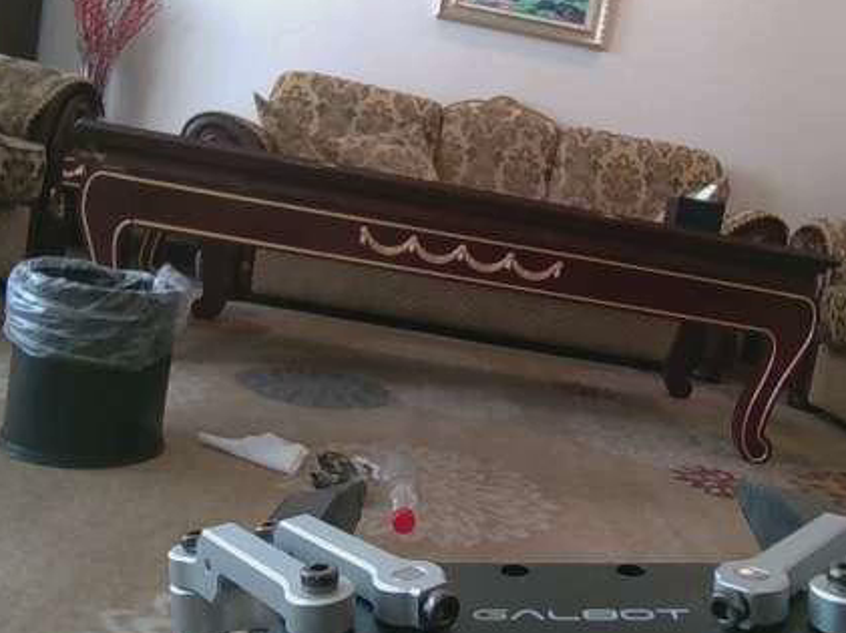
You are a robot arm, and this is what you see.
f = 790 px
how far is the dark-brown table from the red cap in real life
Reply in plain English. Measured point to point, the red cap and the dark-brown table are 82.9 centimeters apart.
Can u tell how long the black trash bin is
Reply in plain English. Along its longest axis, the black trash bin measures 31.1 centimeters.
